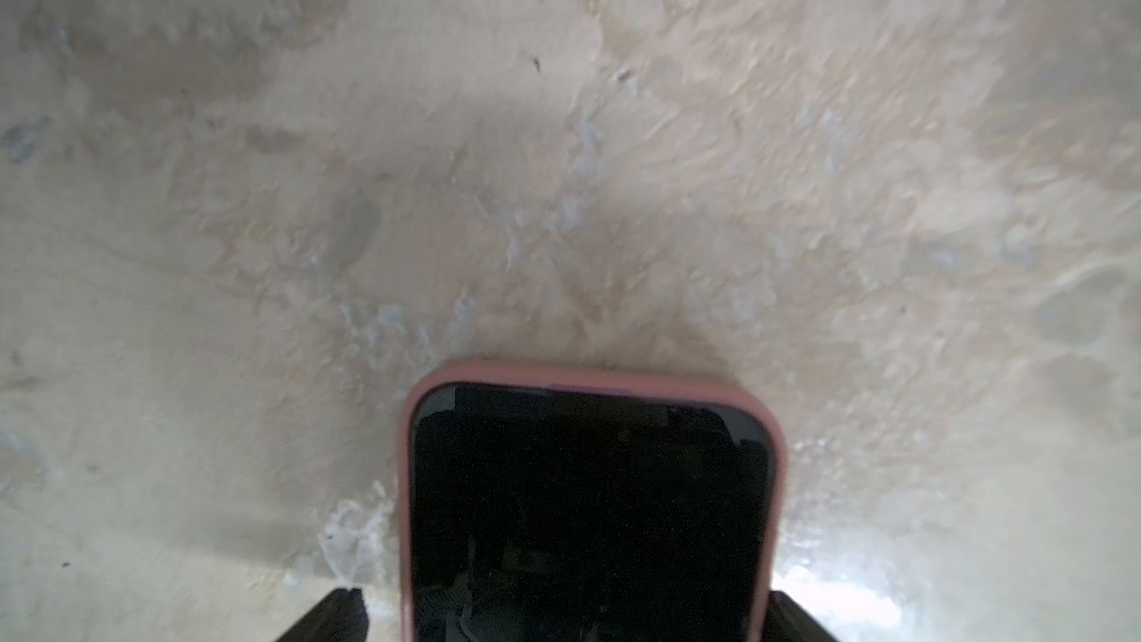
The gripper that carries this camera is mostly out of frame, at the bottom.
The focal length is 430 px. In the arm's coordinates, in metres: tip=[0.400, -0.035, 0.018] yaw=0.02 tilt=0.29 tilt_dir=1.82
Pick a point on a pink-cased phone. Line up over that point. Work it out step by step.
Pink-cased phone: at (588, 561)
Where the gripper would land: (562, 611)
Error right in the image ≈ 0.006 m
Error up in the image ≈ 0.018 m
Image right, in the arm's axes = (cos(yaw), sin(yaw)) = (cos(0.02), sin(0.02)) = (1.000, 0.020)
Image up, in the arm's axes = (-sin(yaw), cos(yaw)) = (-0.020, 1.000)
Move = error right × image right + error up × image up = 0.006 × (1.000, 0.020) + 0.018 × (-0.020, 1.000) = (0.006, 0.018) m
Goal = tip + move = (0.400, -0.035) + (0.006, 0.018) = (0.406, -0.017) m
Distance to move = √(0.006² + 0.018²) = 0.019 m
Already lined up (within 0.02 m)? 0.019 < 0.02, so yes
